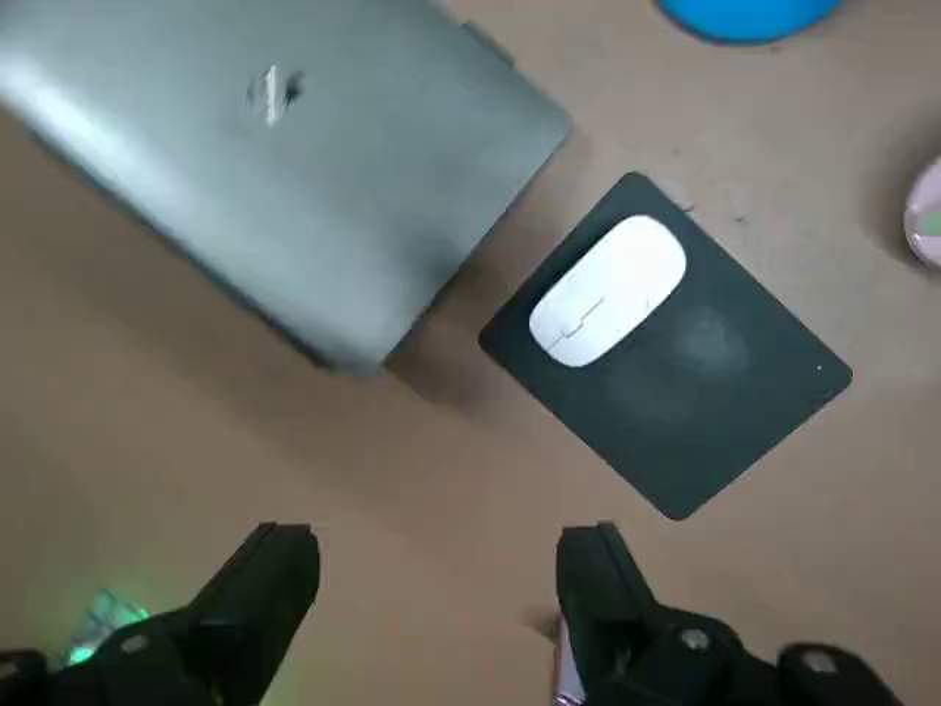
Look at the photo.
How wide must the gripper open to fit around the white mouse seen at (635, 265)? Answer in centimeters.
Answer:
Looks like 5.7 cm.
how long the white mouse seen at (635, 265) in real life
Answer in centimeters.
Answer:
around 11.1 cm
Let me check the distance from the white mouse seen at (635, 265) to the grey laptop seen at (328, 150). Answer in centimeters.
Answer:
20.4 cm or so.
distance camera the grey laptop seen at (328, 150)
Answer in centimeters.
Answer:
The grey laptop seen at (328, 150) sits about 34.4 cm away.
